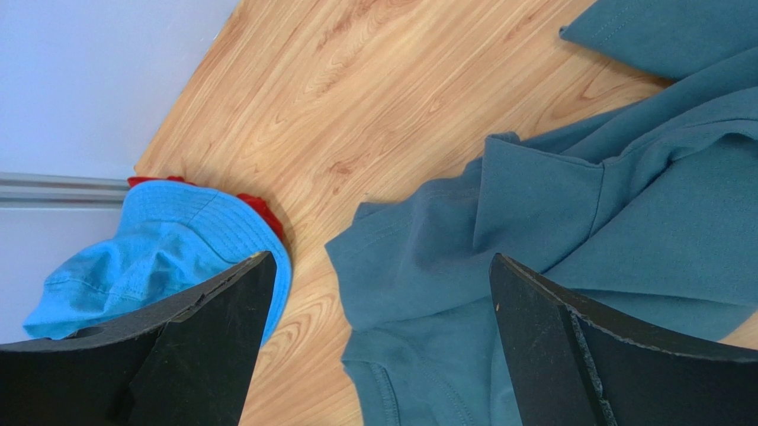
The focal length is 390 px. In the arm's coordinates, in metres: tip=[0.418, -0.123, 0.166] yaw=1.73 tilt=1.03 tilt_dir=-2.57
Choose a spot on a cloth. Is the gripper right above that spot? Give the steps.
Cloth: pixel (614, 202)
Spot straight below the gripper: (478, 252)
Error right in the picture ≈ 0.073 m
Error up in the picture ≈ 0.030 m
Picture right, in the arm's axes = (cos(yaw), sin(yaw)) = (cos(1.73), sin(1.73)) = (-0.159, 0.987)
Picture up, in the arm's axes = (-sin(yaw), cos(yaw)) = (-0.987, -0.159)
Move = error right * picture right + error up * picture up = 0.073 * (-0.159, 0.987) + 0.030 * (-0.987, -0.159) = (-0.041, 0.067) m
New position = tip + move = (0.418, -0.123) + (-0.041, 0.067) = (0.377, -0.056) m
Distance to move = sqrt((-0.041)^2 + 0.067^2) = 0.079 m
Lined up (within 0.02 m)? 0.079 >= 0.02, so no
